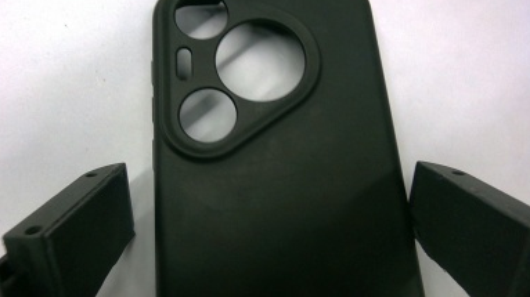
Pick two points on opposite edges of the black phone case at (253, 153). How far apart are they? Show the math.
True span ≈ 7.9 cm
Edges: (154, 153), (396, 153)
Apparent span = 396 - 154 = 242 px
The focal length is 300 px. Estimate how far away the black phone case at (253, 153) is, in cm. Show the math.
Depth = focal length × true span / apparent span = 300 × 7.9 / 242 = 9.8 cm
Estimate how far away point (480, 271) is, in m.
0.064
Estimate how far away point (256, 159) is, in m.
0.096
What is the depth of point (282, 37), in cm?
11.5
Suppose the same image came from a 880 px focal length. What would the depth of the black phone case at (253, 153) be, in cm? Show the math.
Depth = focal length × true span / apparent span = 880 × 7.9 / 242 = 28.7 cm
